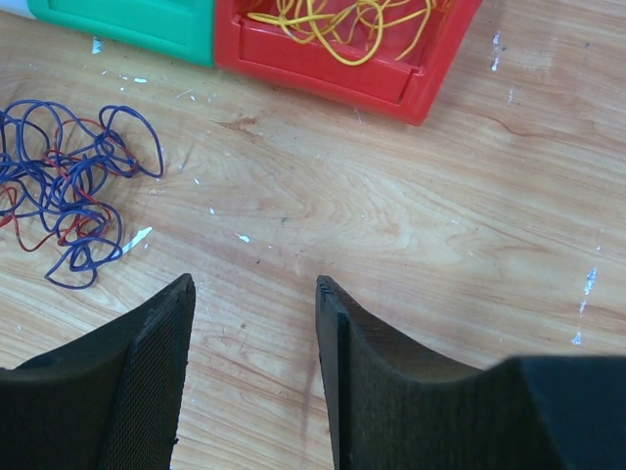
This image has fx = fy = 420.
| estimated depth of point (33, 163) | 25 cm |
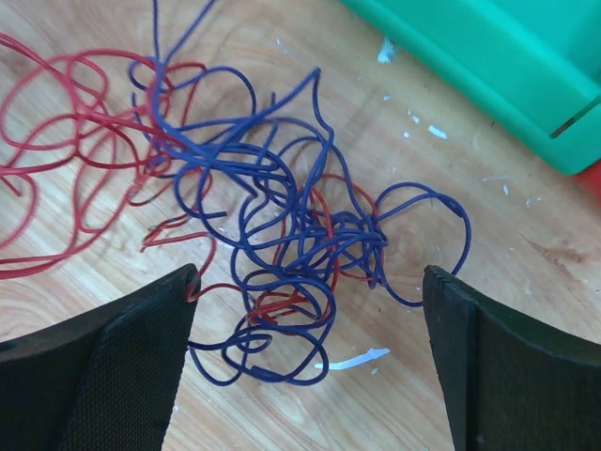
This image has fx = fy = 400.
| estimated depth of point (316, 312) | 18 cm |
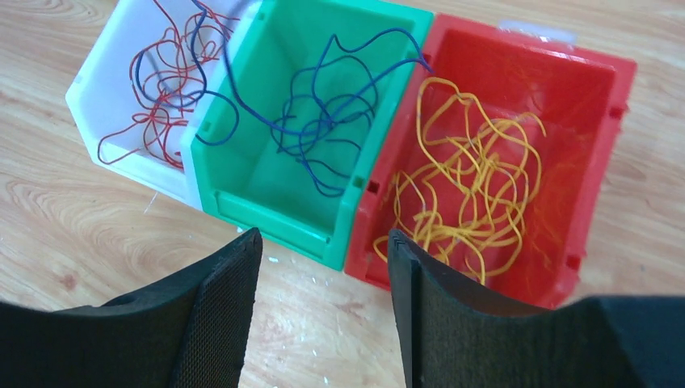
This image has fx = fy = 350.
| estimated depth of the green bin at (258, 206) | 25 cm |
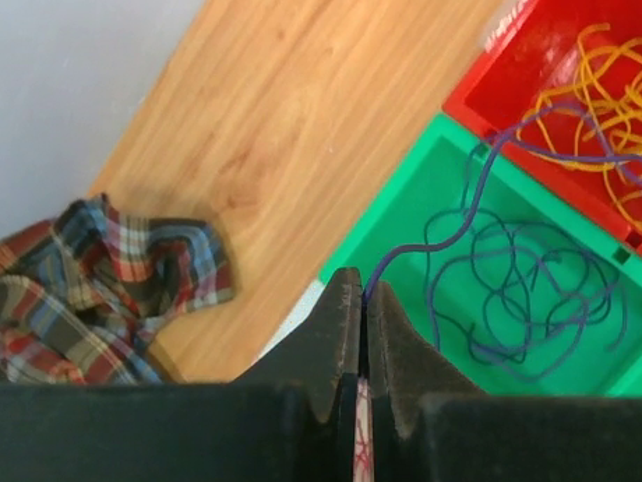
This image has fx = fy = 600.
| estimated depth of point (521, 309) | 36 cm |
